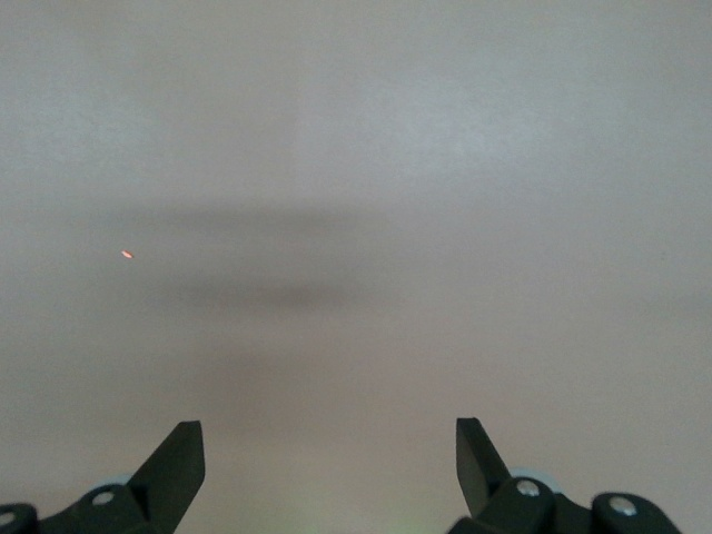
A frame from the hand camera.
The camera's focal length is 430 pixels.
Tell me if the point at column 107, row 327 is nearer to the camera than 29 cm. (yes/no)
no

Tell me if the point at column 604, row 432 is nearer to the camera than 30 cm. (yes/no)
no

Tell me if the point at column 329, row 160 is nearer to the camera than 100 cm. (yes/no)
yes

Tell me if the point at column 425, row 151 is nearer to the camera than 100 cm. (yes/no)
yes

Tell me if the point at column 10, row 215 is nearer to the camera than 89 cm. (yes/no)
yes

